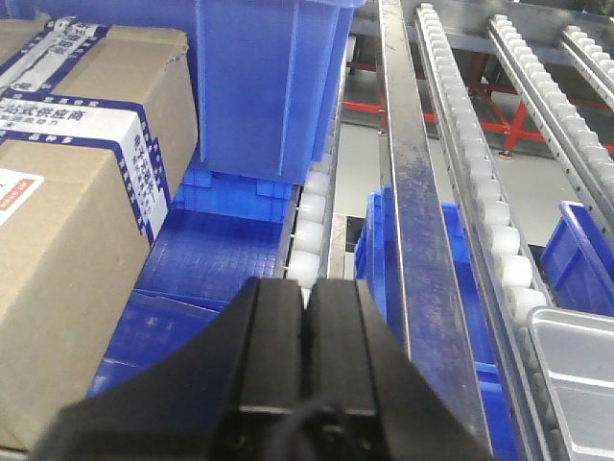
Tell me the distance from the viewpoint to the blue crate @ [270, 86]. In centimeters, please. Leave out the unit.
34.9
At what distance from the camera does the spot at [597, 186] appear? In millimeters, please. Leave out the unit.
491
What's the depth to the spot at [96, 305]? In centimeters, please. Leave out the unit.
24.5
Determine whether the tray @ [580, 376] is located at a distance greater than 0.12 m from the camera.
Yes
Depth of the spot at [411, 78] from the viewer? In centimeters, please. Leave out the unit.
54.6
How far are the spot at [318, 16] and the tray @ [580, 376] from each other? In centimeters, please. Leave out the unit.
28.0
